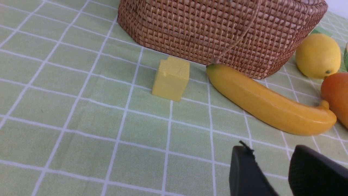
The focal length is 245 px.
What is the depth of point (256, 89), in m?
0.289
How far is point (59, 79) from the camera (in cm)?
24.9
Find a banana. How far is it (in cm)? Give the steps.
Pixel: (267, 103)
Edge pixels: (211, 83), (333, 125)
Size in pixels = √((333 - 211)² + (125 - 83)²) = 129 px
Physical size ≈ 15.6 cm
Distance from the camera = focal length · physical size / size in pixels = 245 · 15.6 / 129 = 29.6 cm
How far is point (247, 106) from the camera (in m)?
0.300
